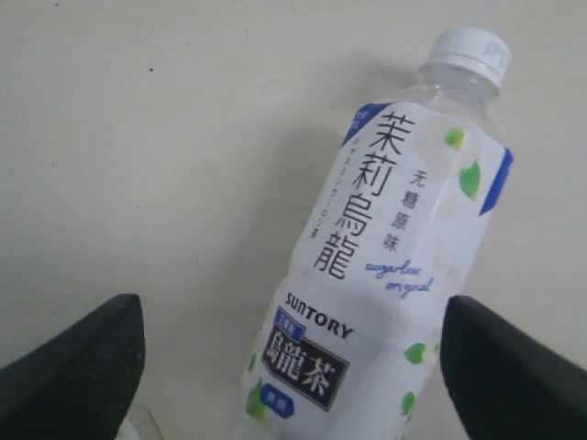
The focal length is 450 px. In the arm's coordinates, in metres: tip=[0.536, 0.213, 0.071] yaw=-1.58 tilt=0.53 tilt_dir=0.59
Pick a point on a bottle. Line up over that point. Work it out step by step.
Bottle: pixel (345, 355)
Going straight down, the gripper lands at: (317, 306)
Error right in the image ≈ 0.009 m
Error up in the image ≈ -0.015 m
Image right, in the arm's axes = (cos(yaw), sin(yaw)) = (cos(-1.58), sin(-1.58)) = (-0.009, -1.000)
Image up, in the arm's axes = (-sin(yaw), cos(yaw)) = (1.000, -0.009)
Move = error right × image right + error up × image up = 0.009 × (-0.009, -1.000) + (-0.015) × (1.000, -0.009) = (-0.015, -0.009) m
New position = tip + move = (0.536, 0.213) + (-0.015, -0.009) = (0.521, 0.204) m
Length of the move = √((-0.015)² + (-0.009)²) = 0.017 m
Lined up before the move (within 0.02 m)? 0.017 < 0.02, so yes
